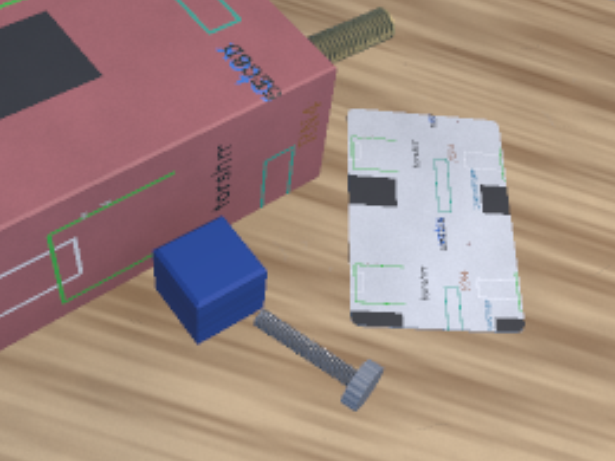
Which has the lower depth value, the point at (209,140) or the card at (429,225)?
The point at (209,140).
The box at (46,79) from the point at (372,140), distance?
111 mm.
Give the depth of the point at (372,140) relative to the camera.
326 mm.
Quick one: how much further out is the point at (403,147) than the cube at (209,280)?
62 mm.
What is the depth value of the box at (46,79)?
260 mm.
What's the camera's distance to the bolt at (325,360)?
267 mm.
